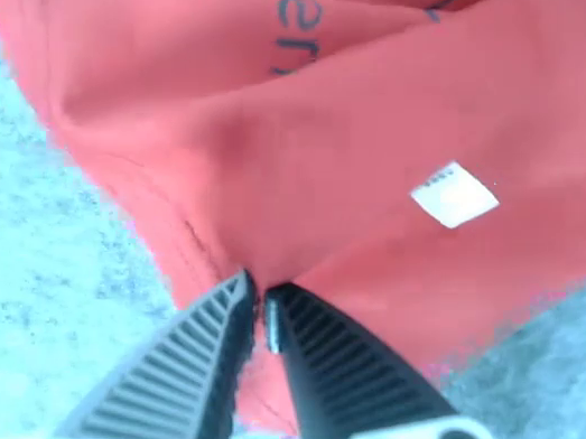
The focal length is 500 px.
How much larger is the depth of the spot at pixel 20,218 than that of the spot at pixel 433,8?
(a) 1.4 cm
(b) 2.9 cm
(c) 0.7 cm
Answer: b
the spot at pixel 573,235 vs the spot at pixel 307,339, which is further away
(a) the spot at pixel 573,235
(b) the spot at pixel 307,339
Answer: a
How much distance separates the camera from the spot at pixel 102,216?
(a) 19.3 cm
(b) 35.5 cm
(c) 10.5 cm
Answer: a
